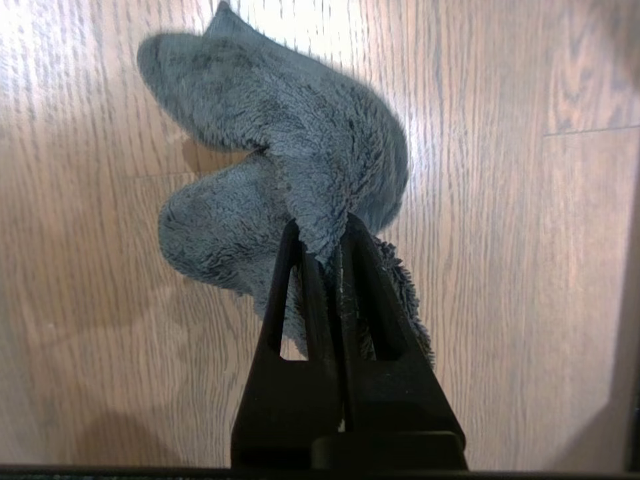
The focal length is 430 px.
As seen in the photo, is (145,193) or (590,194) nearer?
(145,193)

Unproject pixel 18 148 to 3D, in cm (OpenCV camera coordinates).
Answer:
(-25.8, -7.8, 34.1)

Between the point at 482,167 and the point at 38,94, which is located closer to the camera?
the point at 38,94

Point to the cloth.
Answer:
(287,153)

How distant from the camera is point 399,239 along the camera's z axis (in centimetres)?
42.1

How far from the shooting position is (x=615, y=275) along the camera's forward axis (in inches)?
18.77

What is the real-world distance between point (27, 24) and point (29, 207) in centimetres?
15.0

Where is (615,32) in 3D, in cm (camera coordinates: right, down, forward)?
(27.5, -19.4, 41.7)

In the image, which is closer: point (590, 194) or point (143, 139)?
point (143, 139)

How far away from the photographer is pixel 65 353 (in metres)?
0.385

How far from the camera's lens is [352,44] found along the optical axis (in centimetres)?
37.4

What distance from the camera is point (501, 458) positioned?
0.508 m

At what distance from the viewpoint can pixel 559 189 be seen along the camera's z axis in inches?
17.46

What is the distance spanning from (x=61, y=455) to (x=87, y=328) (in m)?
0.140

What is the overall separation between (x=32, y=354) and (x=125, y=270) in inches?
4.84

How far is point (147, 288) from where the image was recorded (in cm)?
38.5

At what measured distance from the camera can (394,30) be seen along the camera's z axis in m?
0.380

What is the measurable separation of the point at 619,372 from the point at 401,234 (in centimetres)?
31.4
